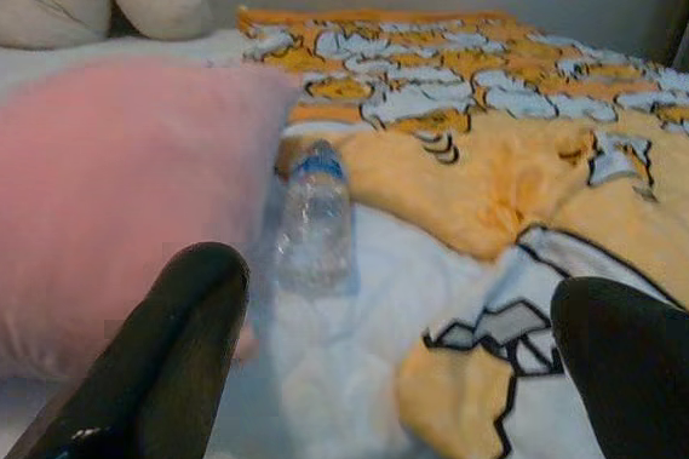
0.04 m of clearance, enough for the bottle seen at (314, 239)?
No
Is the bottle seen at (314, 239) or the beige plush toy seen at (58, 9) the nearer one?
bottle
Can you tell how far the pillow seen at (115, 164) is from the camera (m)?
0.286
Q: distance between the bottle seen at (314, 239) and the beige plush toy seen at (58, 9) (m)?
1.025
